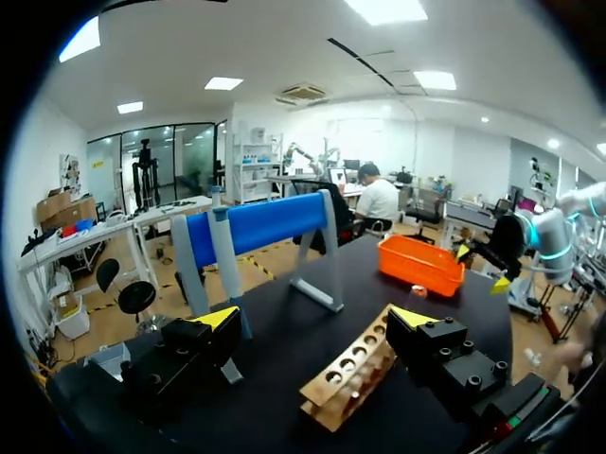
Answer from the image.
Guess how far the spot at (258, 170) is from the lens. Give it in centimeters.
The depth is 450.7 cm.

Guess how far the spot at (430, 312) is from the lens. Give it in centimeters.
The depth is 43.5 cm.

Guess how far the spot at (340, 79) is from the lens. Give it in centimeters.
The depth is 268.5 cm.

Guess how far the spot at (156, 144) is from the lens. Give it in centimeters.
The depth is 365.5 cm.

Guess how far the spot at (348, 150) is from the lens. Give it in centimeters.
The depth is 566.4 cm.

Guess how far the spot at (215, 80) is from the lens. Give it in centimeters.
The depth is 231.2 cm.

